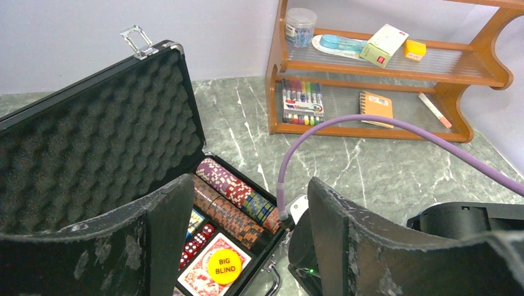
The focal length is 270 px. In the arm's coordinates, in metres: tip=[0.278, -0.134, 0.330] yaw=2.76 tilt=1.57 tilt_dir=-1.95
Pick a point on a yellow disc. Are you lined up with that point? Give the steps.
Yellow disc: at (224, 264)
Going straight down, the gripper lands at: (225, 295)
Gap right in the image ~ -0.006 m
Gap up in the image ~ 0.033 m
Image right, in the arm's axes = (cos(yaw), sin(yaw)) = (cos(2.76), sin(2.76)) = (-0.928, 0.372)
Image up, in the arm's axes = (-sin(yaw), cos(yaw)) = (-0.372, -0.928)
Move = gap right * image right + gap up * image up = -0.006 * (-0.928, 0.372) + 0.033 * (-0.372, -0.928) = (-0.007, -0.033) m
Goal = tip + move = (0.278, -0.134) + (-0.007, -0.033) = (0.271, -0.167) m
Length of the move = sqrt((-0.007)**2 + (-0.033)**2) = 0.034 m
Lined up (within 0.02 m)? 0.034 >= 0.02, so no
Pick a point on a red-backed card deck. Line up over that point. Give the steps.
Red-backed card deck: at (195, 280)
Going straight down, the gripper lands at: (225, 295)
Gap right in the image ~ -0.045 m
Gap up in the image ~ 0.013 m
Image right, in the arm's axes = (cos(yaw), sin(yaw)) = (cos(2.76), sin(2.76)) = (-0.928, 0.372)
Image up, in the arm's axes = (-sin(yaw), cos(yaw)) = (-0.372, -0.928)
Move = gap right * image right + gap up * image up = -0.045 * (-0.928, 0.372) + 0.013 * (-0.372, -0.928) = (0.037, -0.029) m
Goal = tip + move = (0.278, -0.134) + (0.037, -0.029) = (0.315, -0.163) m
Length of the move = sqrt(0.037**2 + (-0.029)**2) = 0.047 m
Lined up before moving (within 0.02 m)? 0.047 >= 0.02, so no
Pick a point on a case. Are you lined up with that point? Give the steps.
Case: at (104, 140)
Going straight down, the gripper lands at: (225, 295)
Gap right in the image ~ -0.175 m
Gap up in the image ~ 0.141 m
Image right, in the arm's axes = (cos(yaw), sin(yaw)) = (cos(2.76), sin(2.76)) = (-0.928, 0.372)
Image up, in the arm's axes = (-sin(yaw), cos(yaw)) = (-0.372, -0.928)
Move = gap right * image right + gap up * image up = -0.175 * (-0.928, 0.372) + 0.141 * (-0.372, -0.928) = (0.110, -0.196) m
Goal = tip + move = (0.278, -0.134) + (0.110, -0.196) = (0.388, -0.330) m
Length of the move = sqrt(0.110**2 + (-0.196)**2) = 0.225 m
Lined up (within 0.02 m)? 0.225 >= 0.02, so no
